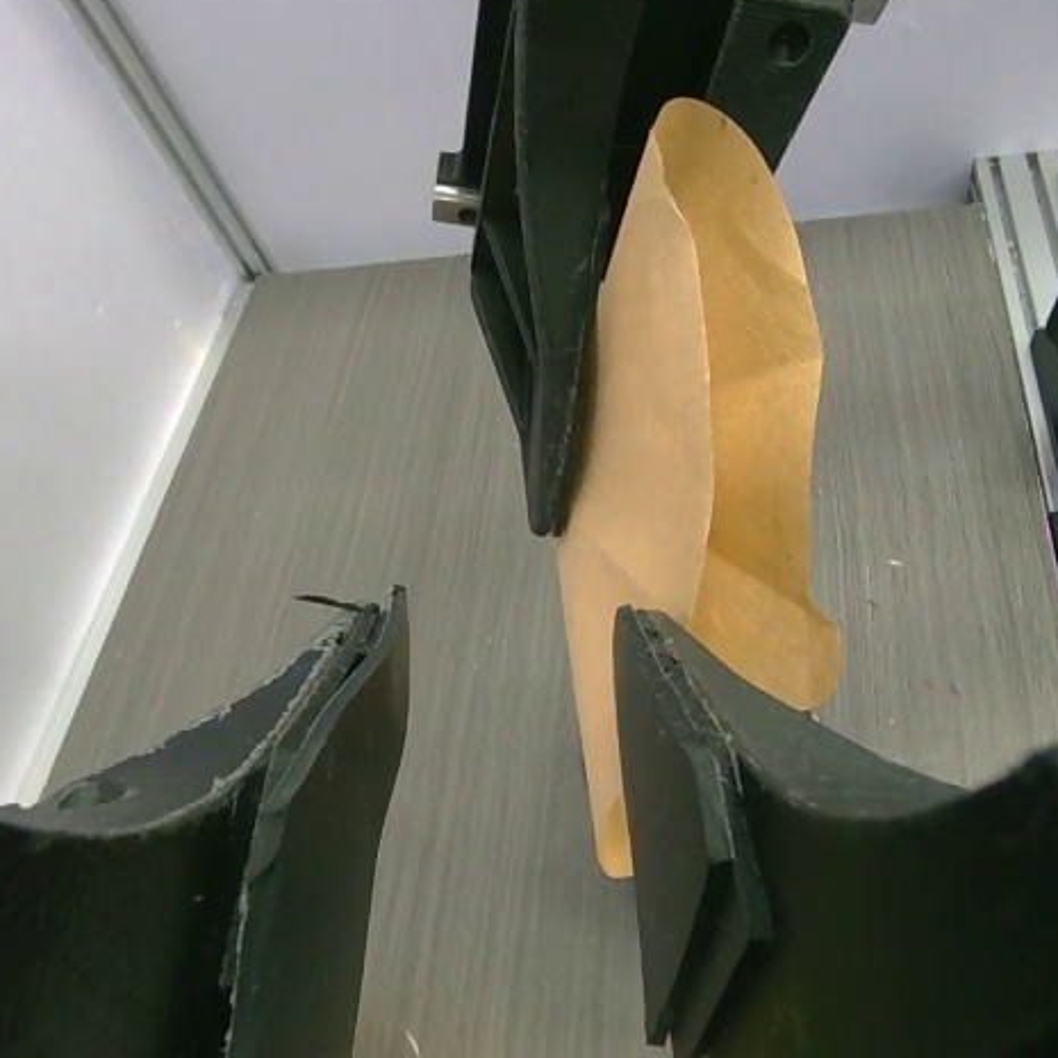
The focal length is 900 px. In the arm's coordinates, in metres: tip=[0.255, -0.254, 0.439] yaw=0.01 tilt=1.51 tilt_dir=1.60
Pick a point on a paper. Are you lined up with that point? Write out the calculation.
Paper: at (692, 506)
Going straight down, the gripper lands at: (733, 991)
Error right in the picture ≈ 0.032 m, ignoring height (the point only appears left of the landing spot because of the viewpoint)
Error up in the picture ≈ 0.016 m
Picture right, in the arm's axes = (cos(yaw), sin(yaw)) = (cos(0.01), sin(0.01)) = (1.000, 0.010)
Picture up, in the arm's axes = (-sin(yaw), cos(yaw)) = (-0.010, 1.000)
Move = error right · picture right + error up · picture up = 0.032 · (1.000, 0.010) + 0.016 · (-0.010, 1.000) = (0.032, 0.016) m
Target = tip + move = (0.255, -0.254) + (0.032, 0.016) = (0.287, -0.238) m
Length of the move = √(0.032² + 0.016²) = 0.036 m
Lined up (within 0.02 m)? 0.036 ≥ 0.02, so no
